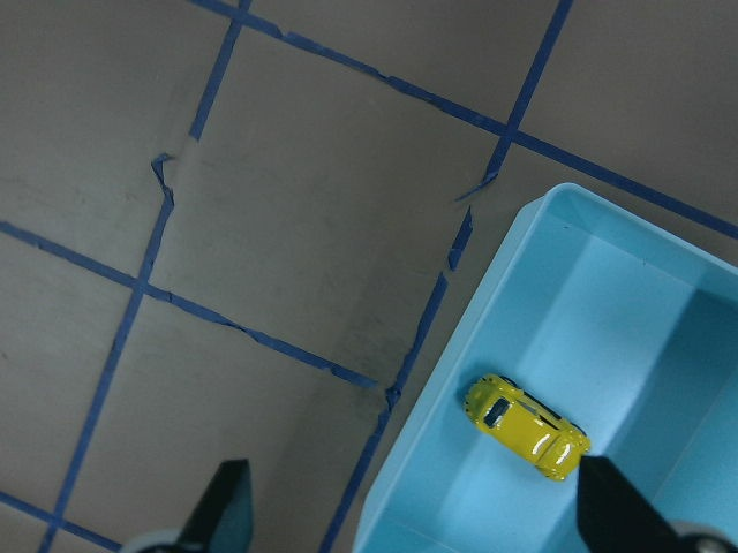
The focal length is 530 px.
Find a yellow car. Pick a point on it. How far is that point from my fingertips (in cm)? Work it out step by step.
Where the fingertips would meet: at (412, 473), depth ≈ 16.0 cm
Yellow car: at (503, 411), depth ≈ 41.8 cm
Forward = object depth − fingertip depth = 41.8 − 16.0 = 25.8 cm
Right of the fingertips ≈ 8.9 cm
Down from the fingertips ≈ 4.9 cm
Straight-line distance = √(forward² + right² + down²) = √(25.8² + 8.9² + 4.9²) = 27.7 cm
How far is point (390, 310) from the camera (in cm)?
45.0
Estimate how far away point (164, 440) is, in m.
0.477
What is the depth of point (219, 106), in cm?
43.8
